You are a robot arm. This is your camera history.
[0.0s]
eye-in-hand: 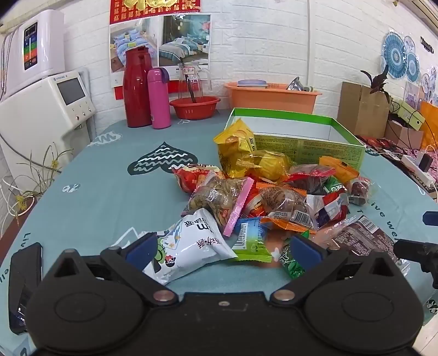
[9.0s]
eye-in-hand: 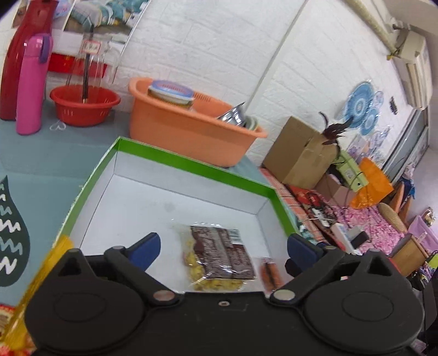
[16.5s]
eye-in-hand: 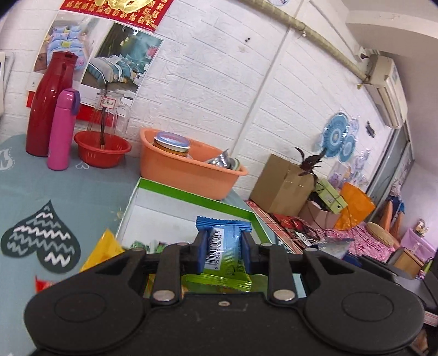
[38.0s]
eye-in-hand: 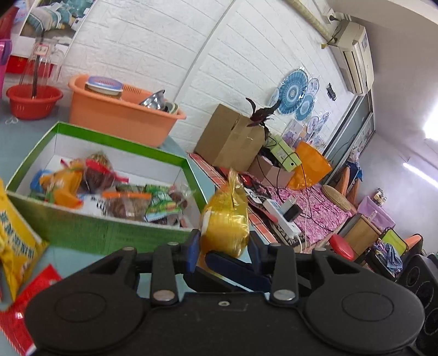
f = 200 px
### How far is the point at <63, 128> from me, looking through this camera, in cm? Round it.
26

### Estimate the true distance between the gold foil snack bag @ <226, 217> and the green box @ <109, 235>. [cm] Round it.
14

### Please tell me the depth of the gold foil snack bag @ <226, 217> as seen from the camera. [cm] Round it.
14

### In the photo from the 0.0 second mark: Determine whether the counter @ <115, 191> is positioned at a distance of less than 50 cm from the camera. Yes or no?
Yes.

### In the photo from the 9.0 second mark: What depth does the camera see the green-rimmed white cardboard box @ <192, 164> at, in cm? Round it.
30

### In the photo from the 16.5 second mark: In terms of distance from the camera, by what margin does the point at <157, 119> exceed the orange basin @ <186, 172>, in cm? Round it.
13

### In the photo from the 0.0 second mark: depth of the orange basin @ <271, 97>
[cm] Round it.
55

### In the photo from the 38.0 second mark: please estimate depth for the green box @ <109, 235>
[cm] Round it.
19

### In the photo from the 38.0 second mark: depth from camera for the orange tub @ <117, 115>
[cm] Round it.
38

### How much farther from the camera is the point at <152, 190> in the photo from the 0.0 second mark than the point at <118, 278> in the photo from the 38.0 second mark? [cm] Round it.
26

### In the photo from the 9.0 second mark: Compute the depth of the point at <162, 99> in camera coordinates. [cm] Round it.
38

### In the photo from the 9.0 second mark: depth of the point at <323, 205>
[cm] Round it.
81

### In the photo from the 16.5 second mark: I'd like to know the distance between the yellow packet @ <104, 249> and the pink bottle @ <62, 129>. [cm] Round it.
34

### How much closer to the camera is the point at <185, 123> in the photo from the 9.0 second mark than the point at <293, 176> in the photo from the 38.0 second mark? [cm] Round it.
86

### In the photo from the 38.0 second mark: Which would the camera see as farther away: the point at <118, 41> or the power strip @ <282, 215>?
power strip @ <282, 215>

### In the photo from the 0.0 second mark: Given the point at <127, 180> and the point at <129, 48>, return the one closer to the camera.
point at <127, 180>

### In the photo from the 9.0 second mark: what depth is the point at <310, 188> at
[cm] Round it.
88

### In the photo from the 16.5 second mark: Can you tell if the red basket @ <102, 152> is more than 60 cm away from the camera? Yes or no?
No.

